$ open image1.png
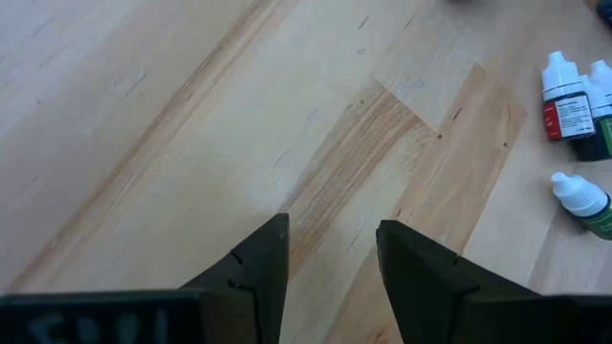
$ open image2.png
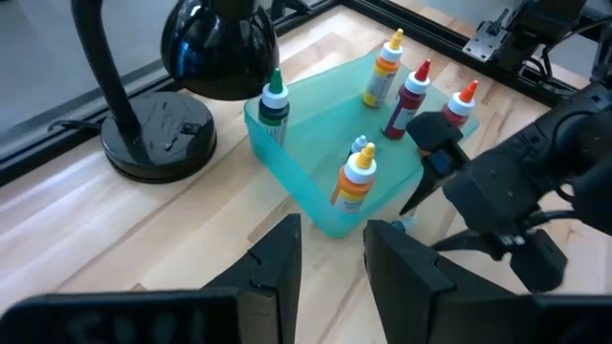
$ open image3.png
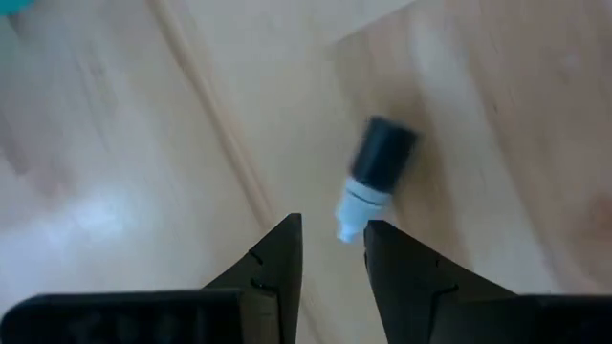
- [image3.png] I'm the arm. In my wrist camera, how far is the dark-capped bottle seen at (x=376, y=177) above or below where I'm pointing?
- Seen from the wrist camera, the dark-capped bottle seen at (x=376, y=177) sits off the gripper axis vertically, at 0.7in up.
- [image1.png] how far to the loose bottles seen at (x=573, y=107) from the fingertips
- From the end effector fingertips to the loose bottles seen at (x=573, y=107) it is 5.8in.
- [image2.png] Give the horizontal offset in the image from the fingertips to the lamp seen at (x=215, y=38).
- The TCP must translate sideways to align with the lamp seen at (x=215, y=38), by 3.8in to the left.
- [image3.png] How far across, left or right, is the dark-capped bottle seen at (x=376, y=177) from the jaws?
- The left/right gap between the gripper fingers and the dark-capped bottle seen at (x=376, y=177) measures 0.5in to the right.
